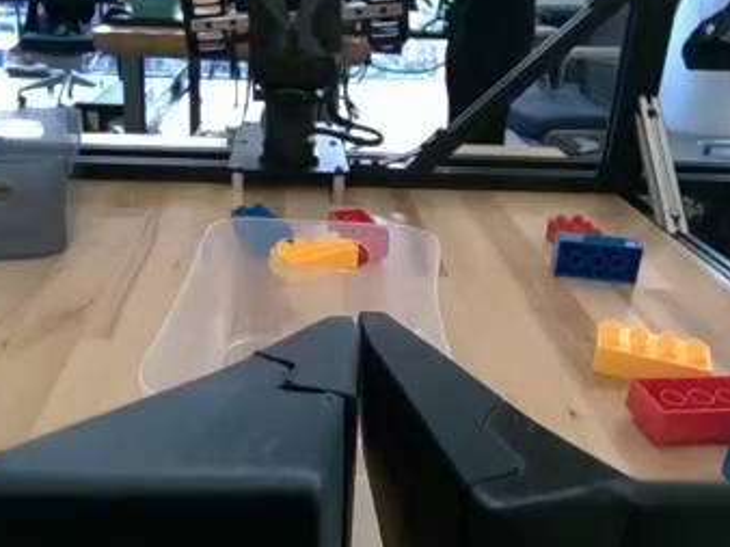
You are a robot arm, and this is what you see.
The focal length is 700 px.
Operator: Suppose a check flags an error unless the red block located at 687,411 sits left of the gripper from the camera's view. Would the check pass? Format: JSON
Robot: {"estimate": "no"}
Operator: If the hand sits mid-frame, which side of it, left or right, has less room to spare because of the yellow brick located at 636,353? Format: JSON
Robot: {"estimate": "right"}
